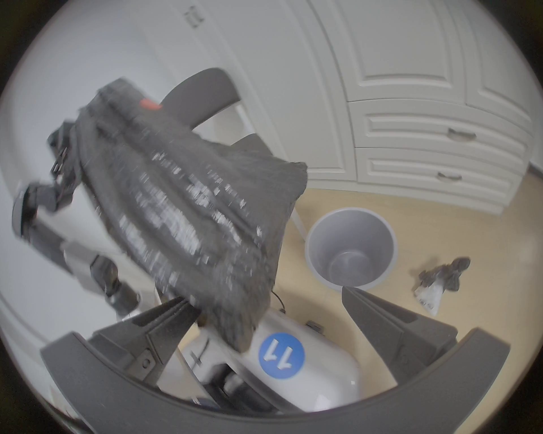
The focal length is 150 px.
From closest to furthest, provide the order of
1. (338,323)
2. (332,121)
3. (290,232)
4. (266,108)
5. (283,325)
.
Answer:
(283,325), (338,323), (332,121), (266,108), (290,232)

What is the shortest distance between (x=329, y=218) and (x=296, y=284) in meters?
0.316

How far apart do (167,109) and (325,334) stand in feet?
3.486

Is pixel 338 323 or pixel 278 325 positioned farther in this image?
pixel 338 323

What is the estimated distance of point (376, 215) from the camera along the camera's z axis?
334 millimetres

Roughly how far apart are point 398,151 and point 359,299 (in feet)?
1.997

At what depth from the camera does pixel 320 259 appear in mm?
463

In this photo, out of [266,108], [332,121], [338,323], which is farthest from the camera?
[266,108]

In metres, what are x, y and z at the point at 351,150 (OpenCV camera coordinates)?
(0.329, -0.274, 0.523)

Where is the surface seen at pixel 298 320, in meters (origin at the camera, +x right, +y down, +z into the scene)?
(0.102, 0.379, 0.465)

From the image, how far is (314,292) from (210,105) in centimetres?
86.9

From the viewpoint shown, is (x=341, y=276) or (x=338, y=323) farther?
(x=341, y=276)

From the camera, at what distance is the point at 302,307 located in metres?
0.493

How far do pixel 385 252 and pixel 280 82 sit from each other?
0.657m

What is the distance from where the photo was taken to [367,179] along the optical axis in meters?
0.589

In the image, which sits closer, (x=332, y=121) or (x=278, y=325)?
(x=278, y=325)

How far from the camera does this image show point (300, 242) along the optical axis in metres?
0.674

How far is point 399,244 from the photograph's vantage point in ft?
1.481

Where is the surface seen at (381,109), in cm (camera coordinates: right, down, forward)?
(35.6, -34.7, 33.3)

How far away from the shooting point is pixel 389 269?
247 millimetres

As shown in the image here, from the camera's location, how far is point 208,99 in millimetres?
481

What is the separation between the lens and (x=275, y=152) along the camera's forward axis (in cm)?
75.0

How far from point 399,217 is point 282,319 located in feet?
2.016
